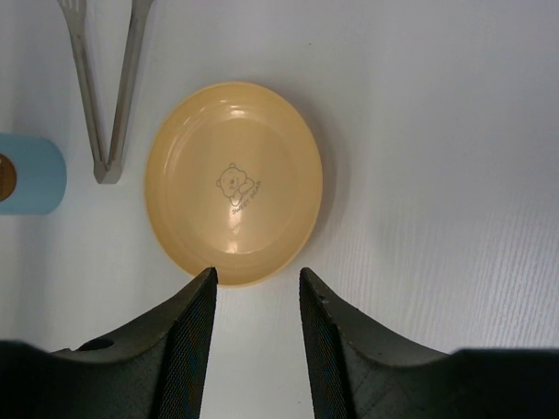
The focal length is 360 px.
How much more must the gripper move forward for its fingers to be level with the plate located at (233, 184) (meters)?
About 0.188 m, forward only.
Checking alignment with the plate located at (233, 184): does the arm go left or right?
That's left.
